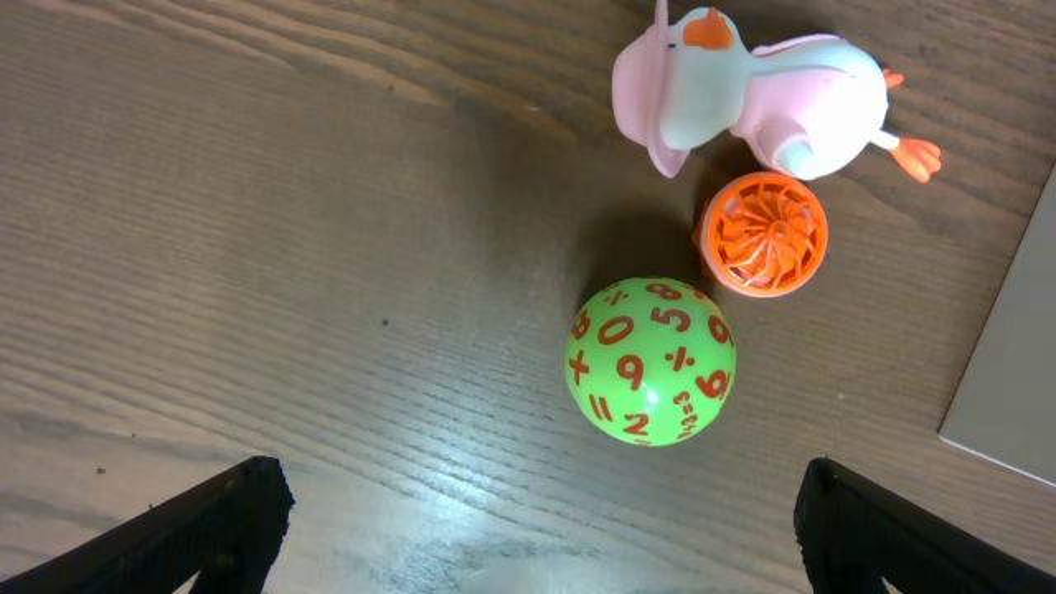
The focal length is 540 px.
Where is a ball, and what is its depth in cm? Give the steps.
Position in the image: (650, 353)
Edges: (566, 363), (735, 363)
Size in pixels = 735 - 566 = 169 px
Physical size: about 6.0 cm
Distance = focal length * physical size / size in pixels = 540 * 6.0 / 169 = 19.2 cm
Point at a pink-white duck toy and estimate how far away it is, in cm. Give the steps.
Position in the image: (794, 93)
Edges: (612, 86), (886, 93)
Size in pixels = sqrt((886 - 612)^2 + (93 - 86)^2) = 274 px
Physical size: about 10.1 cm
Distance = focal length * physical size / size in pixels = 540 * 10.1 / 274 = 19.9 cm
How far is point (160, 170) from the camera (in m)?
0.249
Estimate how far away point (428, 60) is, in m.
0.244
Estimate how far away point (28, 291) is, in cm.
25.3
